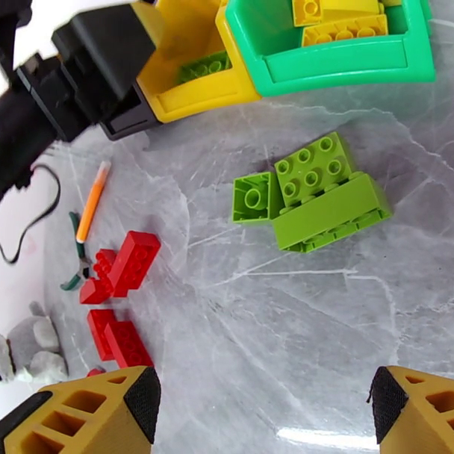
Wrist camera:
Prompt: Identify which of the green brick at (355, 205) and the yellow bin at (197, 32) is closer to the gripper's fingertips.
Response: The green brick

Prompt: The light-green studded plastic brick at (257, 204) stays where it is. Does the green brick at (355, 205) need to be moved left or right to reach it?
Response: Left

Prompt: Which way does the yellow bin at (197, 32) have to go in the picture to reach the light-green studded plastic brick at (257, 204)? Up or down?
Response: Down

